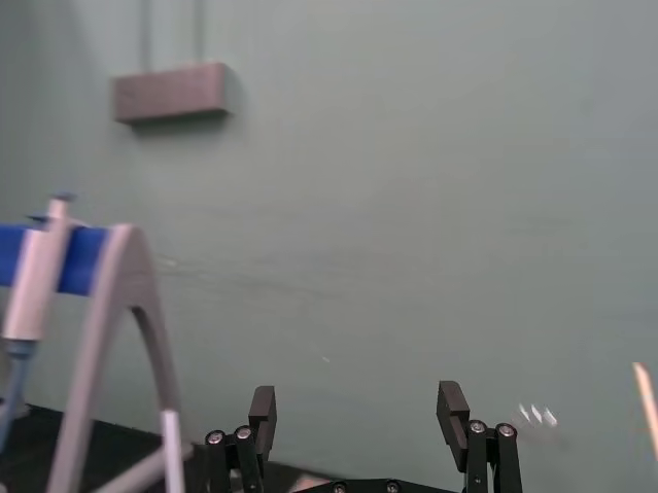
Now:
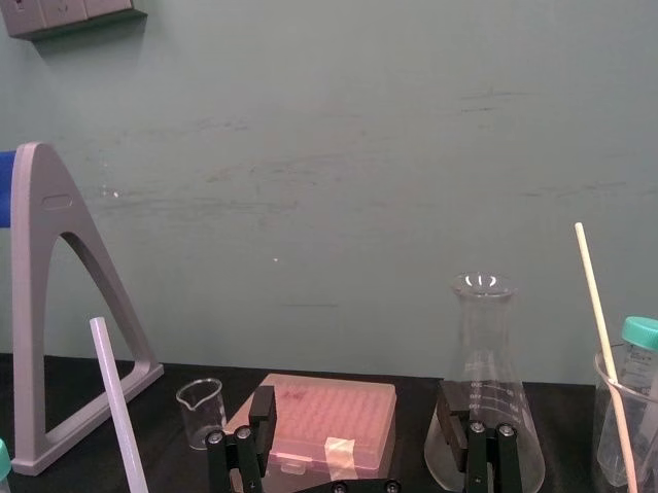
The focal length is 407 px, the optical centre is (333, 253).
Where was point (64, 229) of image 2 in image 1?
[135, 303]
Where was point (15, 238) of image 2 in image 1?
[95, 309]
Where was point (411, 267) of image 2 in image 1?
[452, 372]
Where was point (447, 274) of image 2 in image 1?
[489, 385]
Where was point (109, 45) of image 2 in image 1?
[194, 135]
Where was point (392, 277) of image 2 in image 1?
[431, 380]
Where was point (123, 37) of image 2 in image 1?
[207, 129]
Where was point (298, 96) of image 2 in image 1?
[356, 195]
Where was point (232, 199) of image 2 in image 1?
[280, 282]
